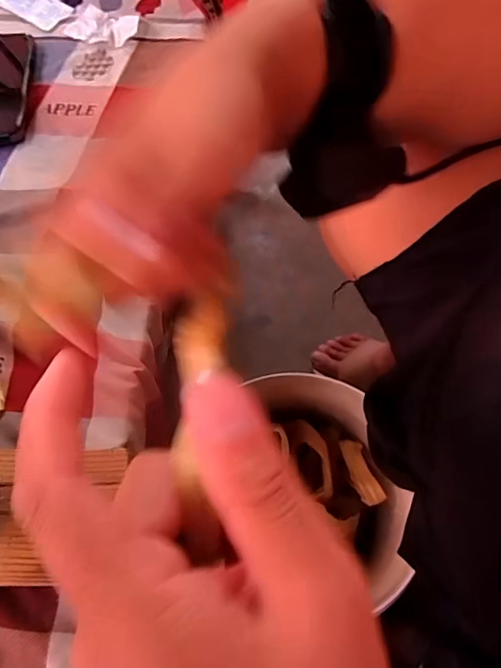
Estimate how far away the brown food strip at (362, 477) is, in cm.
52.1
